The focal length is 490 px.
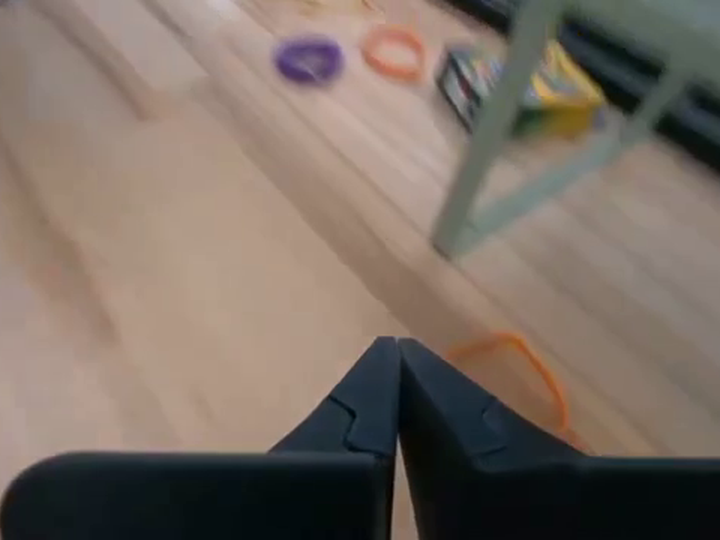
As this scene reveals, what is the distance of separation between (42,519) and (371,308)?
20.8 cm

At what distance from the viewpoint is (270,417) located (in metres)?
0.203

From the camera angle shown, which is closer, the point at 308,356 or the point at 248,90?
the point at 308,356

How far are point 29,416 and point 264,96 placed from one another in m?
0.241

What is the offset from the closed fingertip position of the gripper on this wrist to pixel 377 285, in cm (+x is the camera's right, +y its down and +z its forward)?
(-0.1, -1.1, 14.2)

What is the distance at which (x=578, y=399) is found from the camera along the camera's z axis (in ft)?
0.737

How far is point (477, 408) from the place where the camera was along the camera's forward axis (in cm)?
7.2

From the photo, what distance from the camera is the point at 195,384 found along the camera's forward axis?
0.208 meters

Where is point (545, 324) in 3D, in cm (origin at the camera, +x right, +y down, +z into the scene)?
(9.5, 2.8, 24.9)

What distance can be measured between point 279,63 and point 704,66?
29.4 centimetres

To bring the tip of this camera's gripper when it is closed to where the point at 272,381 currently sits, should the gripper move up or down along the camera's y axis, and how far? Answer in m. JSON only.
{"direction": "down", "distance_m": 0.030}

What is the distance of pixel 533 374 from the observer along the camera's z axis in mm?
230

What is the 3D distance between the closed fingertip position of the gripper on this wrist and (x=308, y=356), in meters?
0.120

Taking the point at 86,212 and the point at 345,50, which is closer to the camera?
the point at 86,212

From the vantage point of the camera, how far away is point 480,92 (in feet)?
1.070

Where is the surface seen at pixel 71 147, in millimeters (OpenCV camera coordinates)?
(-171, -73, 285)

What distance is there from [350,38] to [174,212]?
230mm

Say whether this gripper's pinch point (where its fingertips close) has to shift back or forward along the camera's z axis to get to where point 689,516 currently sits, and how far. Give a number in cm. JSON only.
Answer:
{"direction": "back", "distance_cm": 7.3}

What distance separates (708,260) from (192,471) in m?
0.341

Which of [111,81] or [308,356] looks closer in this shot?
[308,356]

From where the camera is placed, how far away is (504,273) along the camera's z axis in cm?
26.6

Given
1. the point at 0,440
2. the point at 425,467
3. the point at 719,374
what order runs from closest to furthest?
the point at 425,467, the point at 0,440, the point at 719,374

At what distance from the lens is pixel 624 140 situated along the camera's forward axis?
1.175 ft

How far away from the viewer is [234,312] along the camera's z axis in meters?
0.232

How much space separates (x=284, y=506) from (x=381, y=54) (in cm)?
40.2

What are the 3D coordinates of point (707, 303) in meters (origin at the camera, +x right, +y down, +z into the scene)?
(0.195, 0.019, 0.270)

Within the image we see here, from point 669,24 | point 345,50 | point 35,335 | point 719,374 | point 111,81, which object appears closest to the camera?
point 669,24
